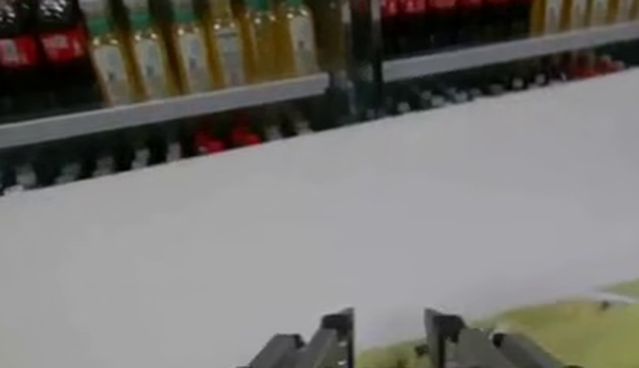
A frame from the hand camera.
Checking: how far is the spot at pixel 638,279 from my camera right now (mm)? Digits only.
284
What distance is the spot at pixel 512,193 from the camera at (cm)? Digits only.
40.8
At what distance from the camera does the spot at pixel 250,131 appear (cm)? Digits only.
118.0
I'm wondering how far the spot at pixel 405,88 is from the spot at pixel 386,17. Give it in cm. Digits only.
29.3
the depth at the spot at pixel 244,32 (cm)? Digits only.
100.5
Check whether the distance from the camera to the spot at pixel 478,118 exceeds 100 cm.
No.
